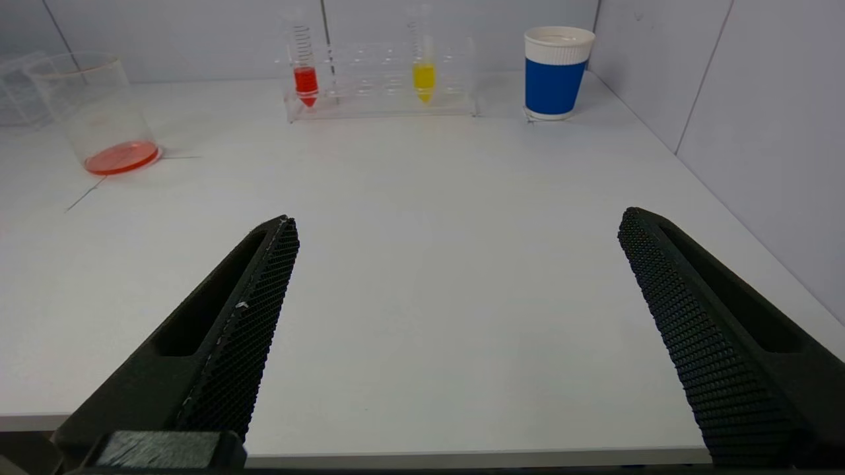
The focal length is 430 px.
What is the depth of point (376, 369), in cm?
25.1
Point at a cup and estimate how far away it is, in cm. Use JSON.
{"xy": [558, 45], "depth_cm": 45.5}
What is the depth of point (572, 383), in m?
0.24
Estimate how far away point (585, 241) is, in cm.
33.8
